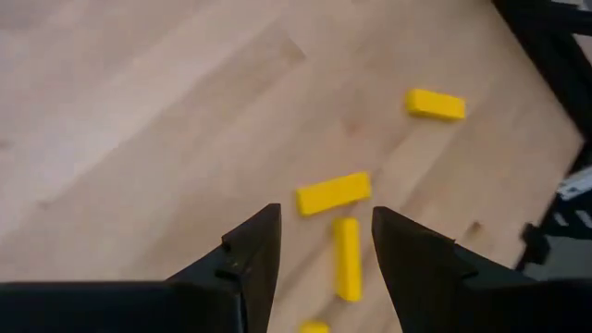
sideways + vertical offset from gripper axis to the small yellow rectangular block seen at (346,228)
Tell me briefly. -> You'd go 1.4 in to the right and 3.6 in down.
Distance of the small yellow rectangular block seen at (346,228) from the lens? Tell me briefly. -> Roughly 11.1 in from the viewpoint.
